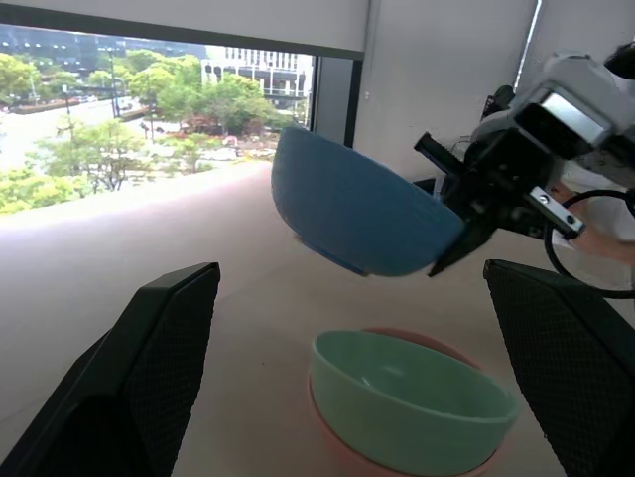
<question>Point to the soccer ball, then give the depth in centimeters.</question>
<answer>Not in frame.</answer>
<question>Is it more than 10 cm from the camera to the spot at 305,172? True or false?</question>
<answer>True.</answer>
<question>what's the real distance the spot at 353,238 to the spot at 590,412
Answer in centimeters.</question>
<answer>14.5</answer>
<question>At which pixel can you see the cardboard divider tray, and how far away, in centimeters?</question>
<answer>Not in view.</answer>
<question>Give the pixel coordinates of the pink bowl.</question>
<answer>342,453</answer>
